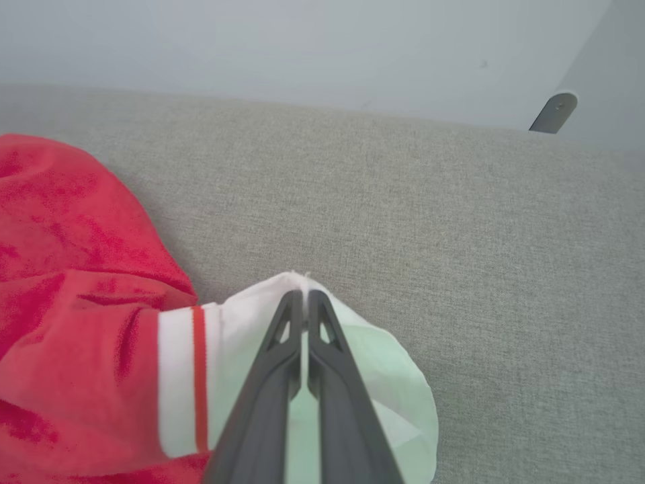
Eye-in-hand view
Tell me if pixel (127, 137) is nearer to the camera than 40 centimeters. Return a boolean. true
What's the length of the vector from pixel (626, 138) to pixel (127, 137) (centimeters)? 66.3 centimeters
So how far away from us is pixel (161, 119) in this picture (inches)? 11.3 inches
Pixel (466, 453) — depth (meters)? 0.166 meters
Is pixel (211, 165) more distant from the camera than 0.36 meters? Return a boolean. false
